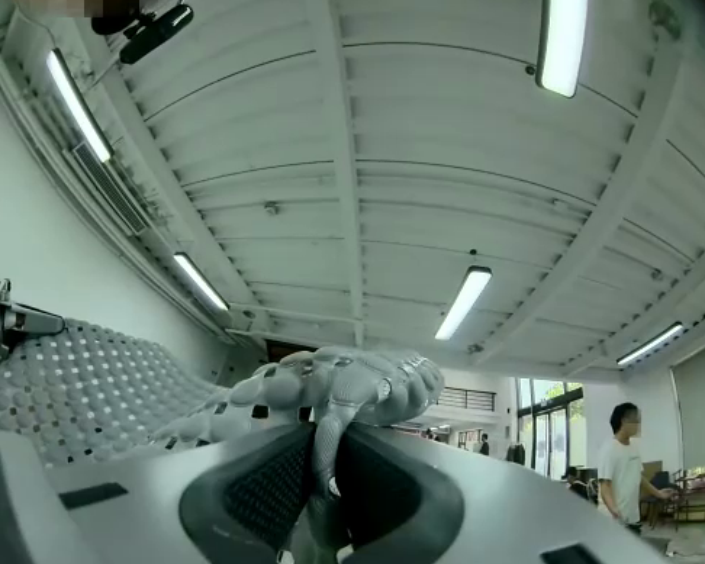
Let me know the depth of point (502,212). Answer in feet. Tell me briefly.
5.0 feet, roughly.
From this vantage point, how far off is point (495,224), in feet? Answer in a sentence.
Point (495,224) sits about 5.3 feet away.
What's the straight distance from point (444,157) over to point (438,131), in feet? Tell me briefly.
Looks like 0.6 feet.
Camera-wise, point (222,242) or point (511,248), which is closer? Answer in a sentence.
That's point (511,248).
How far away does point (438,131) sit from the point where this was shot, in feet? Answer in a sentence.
Point (438,131) sits about 4.0 feet away.
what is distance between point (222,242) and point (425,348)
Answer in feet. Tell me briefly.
Close to 11.2 feet.
